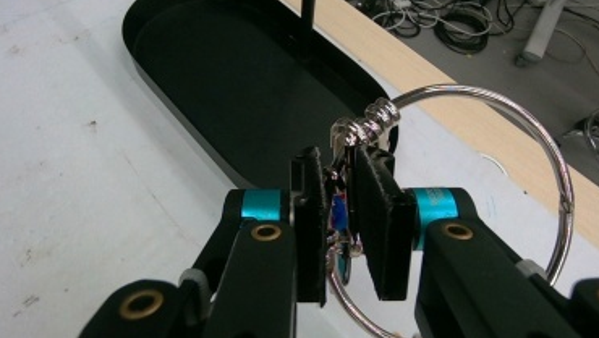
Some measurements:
So how far is pixel (131, 246) from pixel (560, 125) (cm)? Digits only. Answer: 148.3
Depth of pixel (175, 18) minus depth of pixel (131, 246) (cm)? Digits only. Answer: 11.7
Depth-wise, which is further back, pixel (2, 123) or pixel (560, 125)? Answer: pixel (560, 125)
For this image, determine the depth of pixel (65, 230). [cm] Digits only. Answer: 25.7
